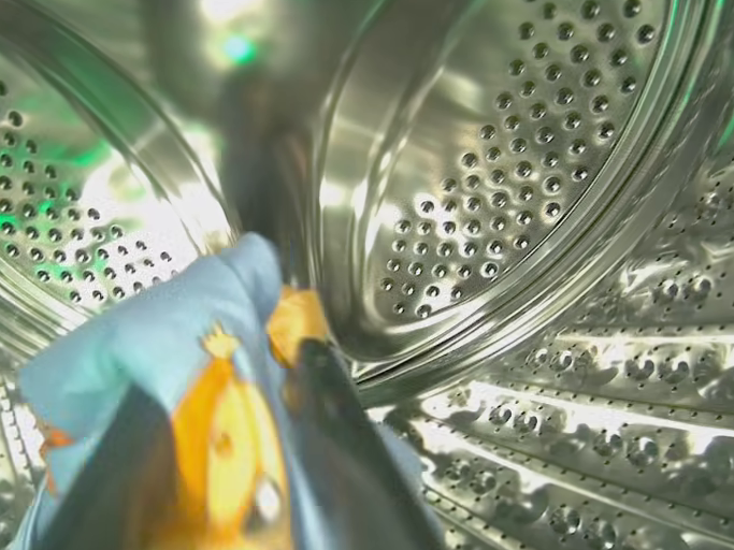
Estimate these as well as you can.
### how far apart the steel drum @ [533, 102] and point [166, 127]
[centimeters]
22.3 centimeters

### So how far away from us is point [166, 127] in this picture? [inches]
12.2 inches

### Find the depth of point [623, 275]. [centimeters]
36.9 centimeters

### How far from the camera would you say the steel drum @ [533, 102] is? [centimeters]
33.9 centimeters

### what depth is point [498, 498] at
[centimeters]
33.9 centimeters

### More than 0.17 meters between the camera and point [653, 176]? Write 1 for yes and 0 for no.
1

